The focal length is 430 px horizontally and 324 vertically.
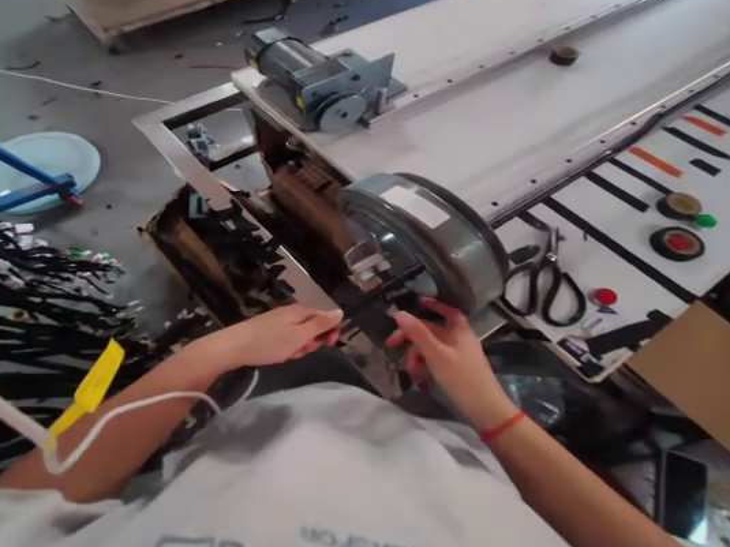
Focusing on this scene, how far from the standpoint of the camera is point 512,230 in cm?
63.2

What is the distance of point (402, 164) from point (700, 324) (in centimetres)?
54.7

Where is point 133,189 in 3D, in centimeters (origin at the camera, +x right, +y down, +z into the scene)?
(-91.8, -42.8, 159.6)

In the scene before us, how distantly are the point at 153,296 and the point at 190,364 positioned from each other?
4.224 ft

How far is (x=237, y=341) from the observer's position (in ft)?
1.278

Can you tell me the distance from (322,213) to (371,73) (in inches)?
15.28

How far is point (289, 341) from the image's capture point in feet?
1.349

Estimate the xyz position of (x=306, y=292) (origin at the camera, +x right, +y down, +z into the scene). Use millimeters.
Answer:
(-79, 28, 591)

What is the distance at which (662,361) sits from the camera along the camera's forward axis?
2.566 feet

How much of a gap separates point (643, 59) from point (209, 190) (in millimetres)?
857

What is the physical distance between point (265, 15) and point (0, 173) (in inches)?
61.91

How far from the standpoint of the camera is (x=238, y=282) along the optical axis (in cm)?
107.7

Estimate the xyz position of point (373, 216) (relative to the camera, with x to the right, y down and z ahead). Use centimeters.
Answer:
(0.9, -8.0, 45.9)

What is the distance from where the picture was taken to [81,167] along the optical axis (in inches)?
58.96

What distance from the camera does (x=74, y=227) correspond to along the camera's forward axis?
1.536m

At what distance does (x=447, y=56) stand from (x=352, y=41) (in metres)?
0.188

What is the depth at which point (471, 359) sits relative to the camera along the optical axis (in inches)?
16.88

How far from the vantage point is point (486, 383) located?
0.424 meters
